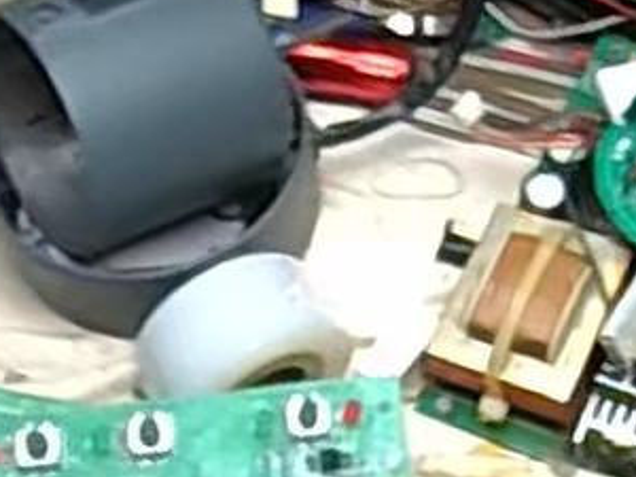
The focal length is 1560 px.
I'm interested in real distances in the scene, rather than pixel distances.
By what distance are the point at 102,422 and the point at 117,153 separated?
0.278 ft

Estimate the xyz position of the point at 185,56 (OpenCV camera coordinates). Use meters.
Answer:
(-0.040, -0.055, 0.476)

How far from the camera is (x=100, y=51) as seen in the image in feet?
1.516

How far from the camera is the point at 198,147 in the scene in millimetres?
493

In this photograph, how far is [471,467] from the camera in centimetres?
48.2

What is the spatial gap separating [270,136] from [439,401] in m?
0.101

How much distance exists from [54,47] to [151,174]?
0.053m

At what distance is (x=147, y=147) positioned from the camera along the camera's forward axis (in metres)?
0.482

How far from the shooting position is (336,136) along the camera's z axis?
528mm

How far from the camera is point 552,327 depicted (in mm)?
467

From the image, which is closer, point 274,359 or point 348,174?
point 274,359

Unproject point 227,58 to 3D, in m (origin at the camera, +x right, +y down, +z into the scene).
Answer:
(-0.027, -0.055, 0.485)

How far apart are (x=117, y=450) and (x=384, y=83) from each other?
183mm

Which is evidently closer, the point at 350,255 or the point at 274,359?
the point at 274,359

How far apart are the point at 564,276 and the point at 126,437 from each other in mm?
140

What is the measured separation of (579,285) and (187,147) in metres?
0.129

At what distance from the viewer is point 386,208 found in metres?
0.538

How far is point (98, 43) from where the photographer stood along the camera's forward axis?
461mm

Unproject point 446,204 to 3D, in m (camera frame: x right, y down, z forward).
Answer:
(0.044, -0.012, 0.537)

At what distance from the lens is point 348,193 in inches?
21.37
